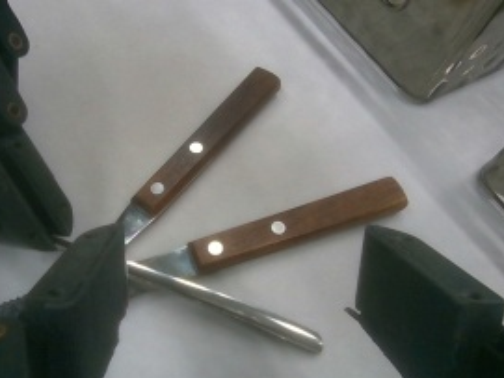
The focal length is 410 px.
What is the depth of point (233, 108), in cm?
19.2
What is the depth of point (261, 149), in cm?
19.5
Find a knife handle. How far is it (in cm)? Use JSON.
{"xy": [196, 153], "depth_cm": 18.0}
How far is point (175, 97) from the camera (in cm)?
20.7
